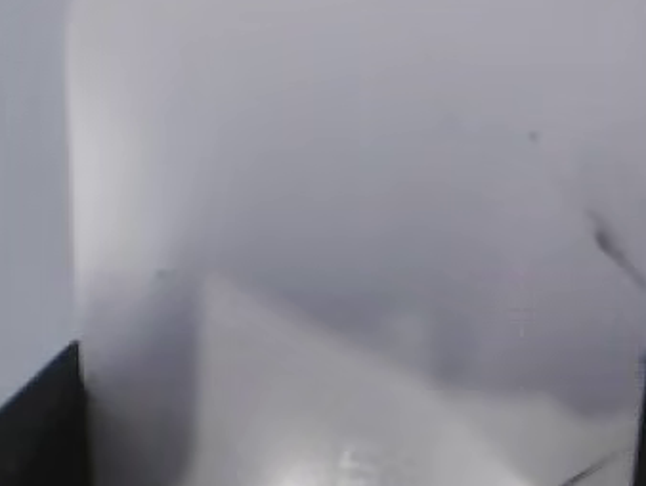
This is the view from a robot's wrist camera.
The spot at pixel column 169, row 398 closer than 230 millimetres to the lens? Yes
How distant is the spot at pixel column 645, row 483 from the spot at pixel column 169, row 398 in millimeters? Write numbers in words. Fifty-two millimetres
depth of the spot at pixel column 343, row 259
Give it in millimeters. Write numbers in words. Ninety-six millimetres
